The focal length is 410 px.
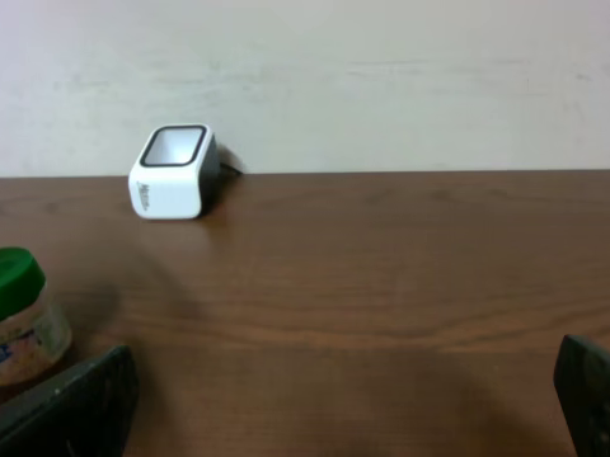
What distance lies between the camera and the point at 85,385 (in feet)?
0.253

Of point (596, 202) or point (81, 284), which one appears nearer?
point (81, 284)

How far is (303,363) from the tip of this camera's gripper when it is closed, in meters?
0.225

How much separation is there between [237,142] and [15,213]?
0.305 m

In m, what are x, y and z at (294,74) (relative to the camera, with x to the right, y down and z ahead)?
(-0.013, -0.206, 0.552)

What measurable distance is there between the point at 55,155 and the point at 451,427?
0.686 m

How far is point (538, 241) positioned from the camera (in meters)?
0.411

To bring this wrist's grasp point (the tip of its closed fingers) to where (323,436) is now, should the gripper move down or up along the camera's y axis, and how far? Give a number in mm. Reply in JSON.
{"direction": "down", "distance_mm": 96}

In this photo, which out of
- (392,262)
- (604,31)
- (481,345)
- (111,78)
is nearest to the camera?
(481,345)

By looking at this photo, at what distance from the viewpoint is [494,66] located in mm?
503

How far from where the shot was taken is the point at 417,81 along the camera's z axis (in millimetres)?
529

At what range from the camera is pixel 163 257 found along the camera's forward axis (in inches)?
17.93

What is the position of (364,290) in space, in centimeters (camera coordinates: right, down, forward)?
(5.5, 5.6, 37.5)

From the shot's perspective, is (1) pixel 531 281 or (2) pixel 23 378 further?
(1) pixel 531 281

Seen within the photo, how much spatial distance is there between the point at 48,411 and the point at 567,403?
97 mm

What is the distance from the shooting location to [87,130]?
2.115 ft

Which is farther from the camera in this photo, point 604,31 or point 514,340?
point 604,31

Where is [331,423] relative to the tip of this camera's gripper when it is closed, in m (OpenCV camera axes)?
(0.009, 0.091, 0.170)

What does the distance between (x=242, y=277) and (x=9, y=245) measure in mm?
300

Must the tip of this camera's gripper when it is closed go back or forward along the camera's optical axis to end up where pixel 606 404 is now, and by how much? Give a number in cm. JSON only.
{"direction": "back", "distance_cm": 2.5}

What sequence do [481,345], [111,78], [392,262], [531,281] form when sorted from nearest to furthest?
1. [481,345]
2. [531,281]
3. [392,262]
4. [111,78]

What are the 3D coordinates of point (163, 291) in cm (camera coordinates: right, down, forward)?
(-13.3, 6.0, 40.4)

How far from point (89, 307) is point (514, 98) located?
1.786 ft

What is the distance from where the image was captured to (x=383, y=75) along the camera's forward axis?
0.533 metres

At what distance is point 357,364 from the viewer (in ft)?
0.993

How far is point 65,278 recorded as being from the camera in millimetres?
437

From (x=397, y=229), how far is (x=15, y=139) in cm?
60.6
